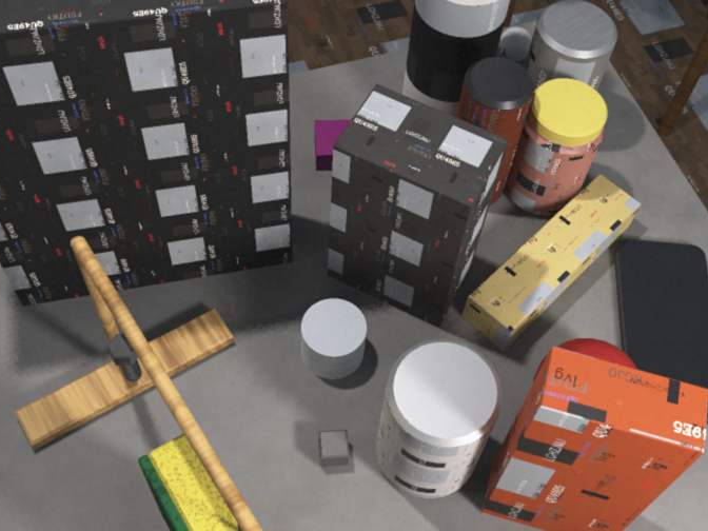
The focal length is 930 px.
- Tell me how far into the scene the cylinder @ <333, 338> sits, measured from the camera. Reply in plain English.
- Roughly 26.6 in from the viewpoint.
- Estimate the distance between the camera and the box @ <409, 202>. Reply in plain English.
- It's 24.3 in away.
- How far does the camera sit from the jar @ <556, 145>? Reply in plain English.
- Roughly 28.1 in.
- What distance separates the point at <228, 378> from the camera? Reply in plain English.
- Estimated at 27.5 in.
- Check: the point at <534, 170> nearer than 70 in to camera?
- Yes
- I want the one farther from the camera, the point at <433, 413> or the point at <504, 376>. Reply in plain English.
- The point at <504, 376> is the farther one.
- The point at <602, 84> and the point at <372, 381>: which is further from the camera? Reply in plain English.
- That would be the point at <602, 84>.
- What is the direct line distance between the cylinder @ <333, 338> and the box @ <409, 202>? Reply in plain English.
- About 4.9 in, straight-line.
